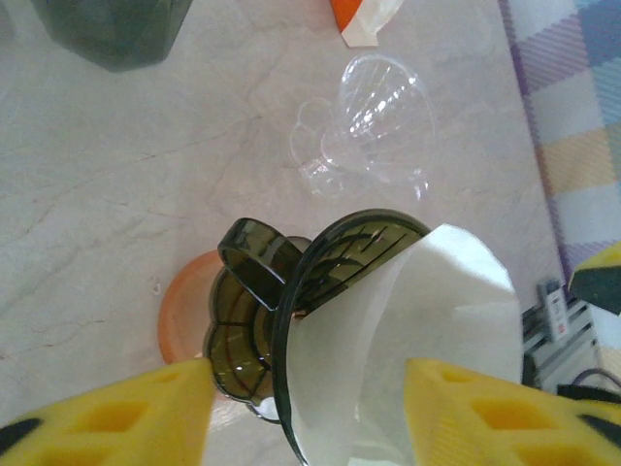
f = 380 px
Query: closer to camera: pixel (549, 46) or pixel (275, 291)?
Result: pixel (275, 291)
Query: Find the depth of pixel (209, 334). Answer in centimeters.
Result: 18
Query: Depth reading at pixel (600, 82)? Answer in centimeters.
Result: 56
Query: Range to pixel (244, 199)? Answer in centimeters.
Result: 30
